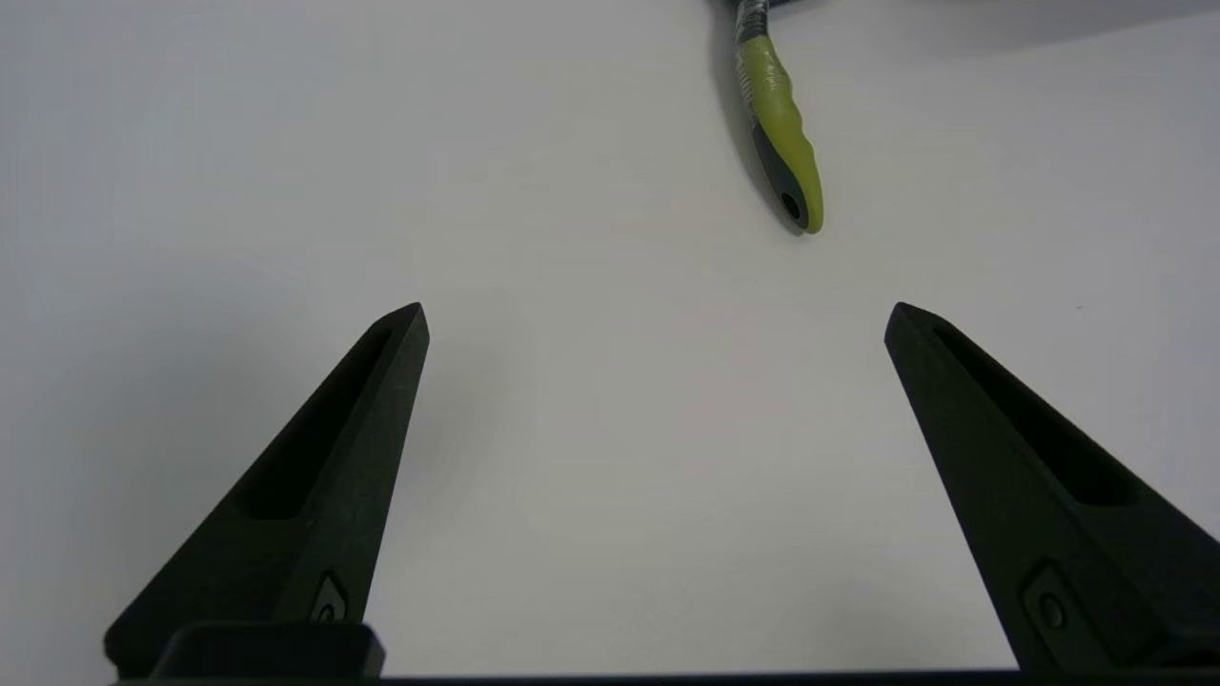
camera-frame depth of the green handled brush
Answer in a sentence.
Relative to the camera, the green handled brush sits at a depth of 13.4 inches.
